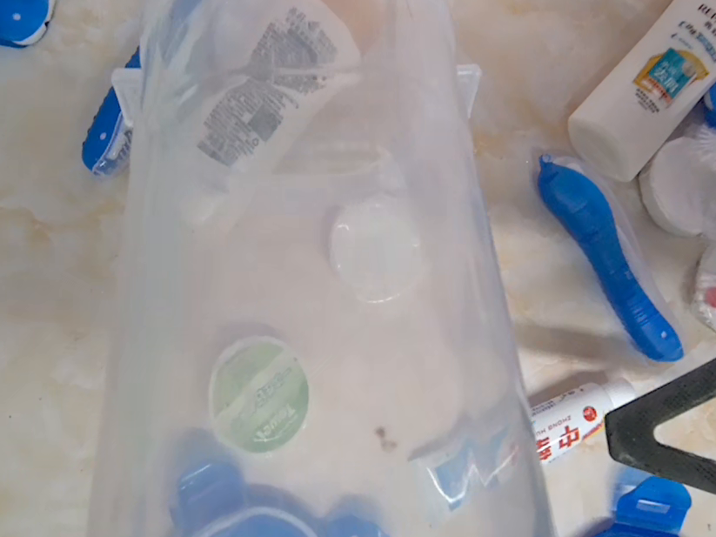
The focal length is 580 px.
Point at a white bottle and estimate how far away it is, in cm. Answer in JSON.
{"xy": [646, 94], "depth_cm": 27.6}
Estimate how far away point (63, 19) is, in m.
0.255
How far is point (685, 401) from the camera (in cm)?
19.7
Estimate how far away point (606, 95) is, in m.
0.279
